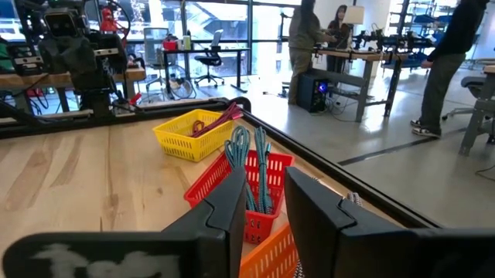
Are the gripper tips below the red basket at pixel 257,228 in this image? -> No.
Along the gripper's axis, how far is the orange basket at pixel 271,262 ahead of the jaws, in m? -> 0.077 meters in the pointing direction.
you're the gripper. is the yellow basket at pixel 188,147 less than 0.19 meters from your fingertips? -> No
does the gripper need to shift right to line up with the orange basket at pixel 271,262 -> Yes
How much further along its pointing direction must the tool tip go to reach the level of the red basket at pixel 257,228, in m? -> That'd be 0.129 meters.
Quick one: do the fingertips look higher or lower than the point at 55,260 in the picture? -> The fingertips are higher in the picture.
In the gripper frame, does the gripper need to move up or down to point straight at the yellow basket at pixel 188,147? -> Move down.
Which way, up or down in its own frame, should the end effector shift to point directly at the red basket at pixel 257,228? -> The gripper should go down.
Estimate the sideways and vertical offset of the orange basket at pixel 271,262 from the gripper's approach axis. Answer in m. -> Move 0.012 meters right and 0.129 meters down.
